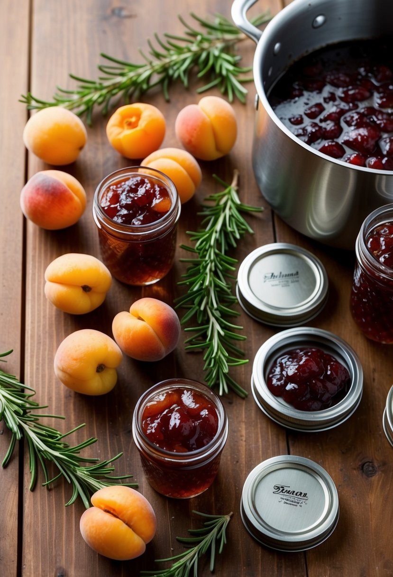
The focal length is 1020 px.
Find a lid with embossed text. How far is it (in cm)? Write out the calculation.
Position in the image: (290, 503)
Edges: (243, 485), (336, 523)
Apparent size = √((336 − 243)² + (523 − 485)²) = 100 px
True size ≈ 7.0 cm
Distance from the camera = focal length × true size ÷ apparent size = 1020 × 7.0 ÷ 100 = 71.4 cm
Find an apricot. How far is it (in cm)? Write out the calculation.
Position in the image: (119, 523)
Edges: (94, 493), (143, 552)
Apparent size = √((143 − 94)² + (552 − 493)²) = 77 px
True size ≈ 5.1 cm
Distance from the camera = focal length × true size ÷ apparent size = 1020 × 5.1 ÷ 77 = 67.6 cm
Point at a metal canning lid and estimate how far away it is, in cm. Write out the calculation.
Position in the image: (289, 411)
Edges: (256, 357), (358, 404)
Apparent size = √((358 − 256)² + (404 − 357)²) = 112 px
True size ≈ 8.4 cm
Distance from the camera = focal length × true size ÷ apparent size = 1020 × 8.4 ÷ 112 = 76.5 cm
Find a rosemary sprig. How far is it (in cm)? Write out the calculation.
Position in the image: (163, 68)
Edges: (28, 108), (269, 18)
Apparent size = √((269 − 28)² + (108 − 18)²) = 257 px
True size ≈ 23.2 cm
Distance from the camera = focal length × true size ÷ apparent size = 1020 × 23.2 ÷ 257 = 92.1 cm
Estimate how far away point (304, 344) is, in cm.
78.6
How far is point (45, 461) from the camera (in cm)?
73.6
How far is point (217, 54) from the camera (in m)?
0.925
